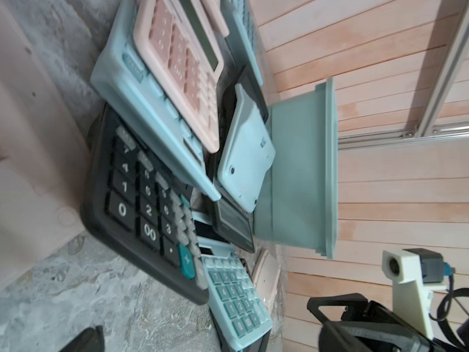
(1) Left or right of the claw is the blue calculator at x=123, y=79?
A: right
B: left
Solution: B: left
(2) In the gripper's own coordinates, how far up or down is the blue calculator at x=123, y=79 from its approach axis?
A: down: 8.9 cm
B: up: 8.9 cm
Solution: B: up: 8.9 cm
